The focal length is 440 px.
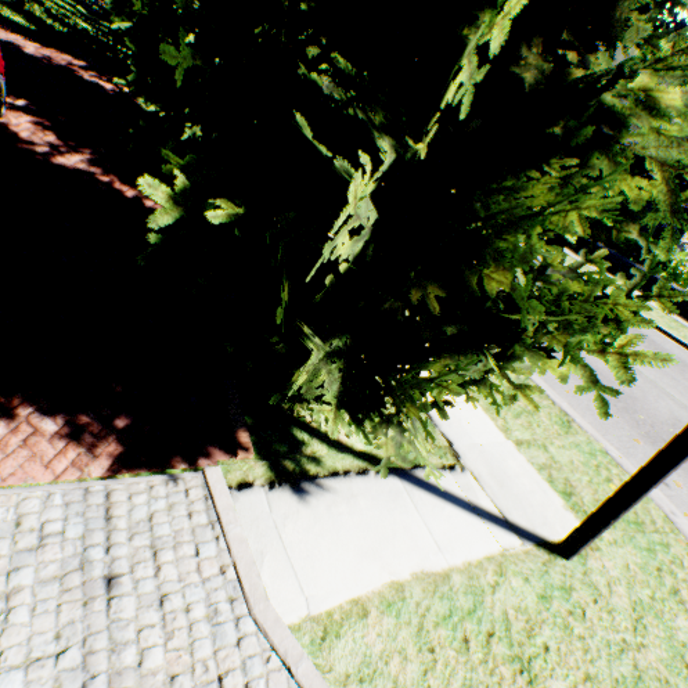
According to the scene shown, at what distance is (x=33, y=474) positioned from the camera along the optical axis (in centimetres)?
383

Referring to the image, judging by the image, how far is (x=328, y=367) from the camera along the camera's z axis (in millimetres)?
3716

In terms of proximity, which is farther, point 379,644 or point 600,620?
point 600,620

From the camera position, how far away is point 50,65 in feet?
34.9

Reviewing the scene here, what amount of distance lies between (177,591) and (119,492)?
1.13 meters

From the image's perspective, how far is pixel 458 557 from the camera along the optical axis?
4.76 metres

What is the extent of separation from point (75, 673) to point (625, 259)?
73.5 feet

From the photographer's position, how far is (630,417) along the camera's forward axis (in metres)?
9.28

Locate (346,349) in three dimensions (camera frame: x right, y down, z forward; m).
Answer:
(0.01, 0.05, 3.94)

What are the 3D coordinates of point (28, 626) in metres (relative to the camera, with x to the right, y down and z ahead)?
(-2.24, 2.00, 2.91)

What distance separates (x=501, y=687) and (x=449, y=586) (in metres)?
0.85

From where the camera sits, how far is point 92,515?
12.2 ft

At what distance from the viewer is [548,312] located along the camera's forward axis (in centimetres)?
336

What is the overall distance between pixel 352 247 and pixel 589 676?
14.6 feet

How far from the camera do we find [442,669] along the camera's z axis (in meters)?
3.74

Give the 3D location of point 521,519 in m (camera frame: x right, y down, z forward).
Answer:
(2.13, 2.15, 5.59)

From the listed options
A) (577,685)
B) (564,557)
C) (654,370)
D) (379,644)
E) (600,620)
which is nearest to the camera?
(379,644)

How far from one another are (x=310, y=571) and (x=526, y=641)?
7.02 feet

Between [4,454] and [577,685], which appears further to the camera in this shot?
[577,685]

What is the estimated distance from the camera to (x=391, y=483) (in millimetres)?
5274

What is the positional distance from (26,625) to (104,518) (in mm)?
950

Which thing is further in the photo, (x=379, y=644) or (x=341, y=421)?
(x=379, y=644)

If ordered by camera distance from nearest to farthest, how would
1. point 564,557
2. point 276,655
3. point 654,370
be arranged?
point 276,655
point 564,557
point 654,370
